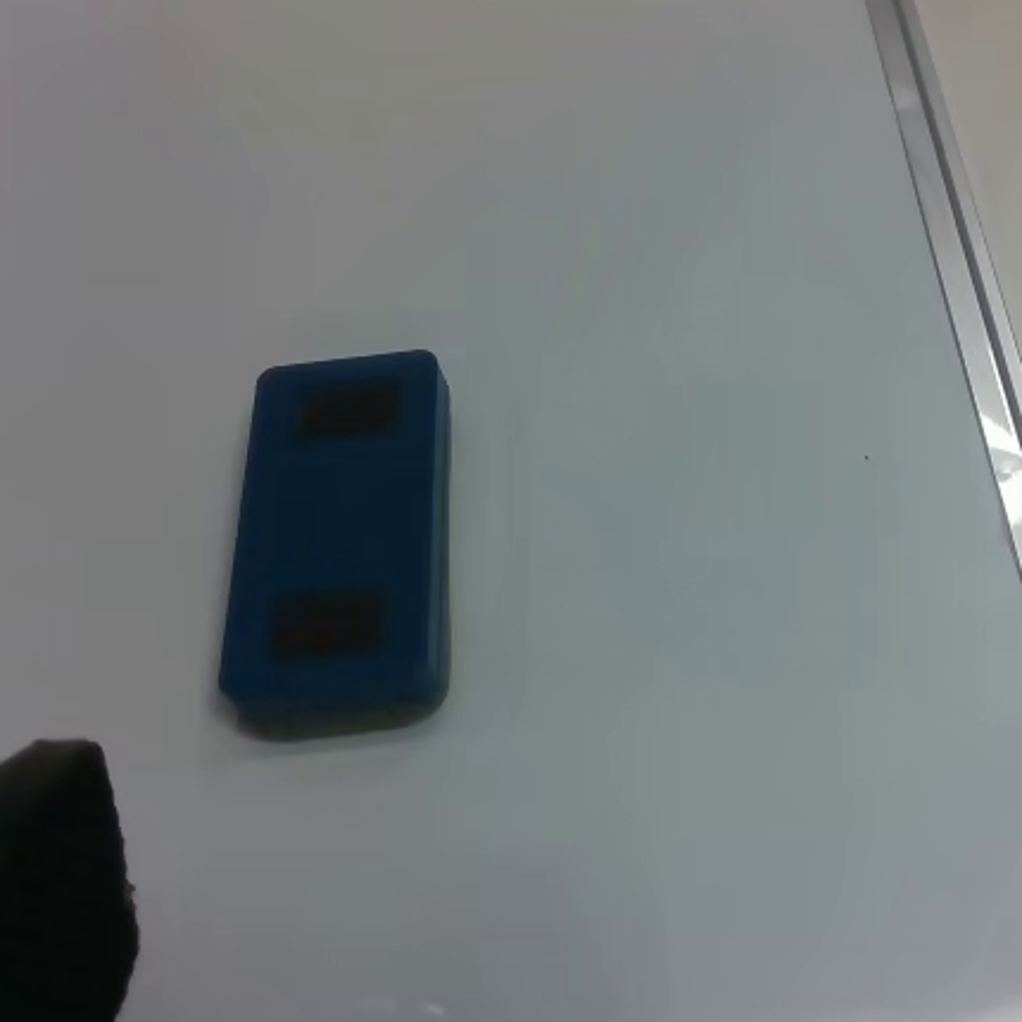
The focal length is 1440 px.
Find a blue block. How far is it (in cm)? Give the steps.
Position in the image: (338, 583)
Endpoints: (236, 543), (445, 543)
Apparent span = 445 - 236 = 209 px
True span ≈ 5.7 cm
Depth = focal length · true span / apparent span = 1440 · 5.7 / 209 = 39.3 cm
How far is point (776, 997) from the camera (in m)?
0.340
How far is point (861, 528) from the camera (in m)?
0.420
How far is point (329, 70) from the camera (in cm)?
56.1
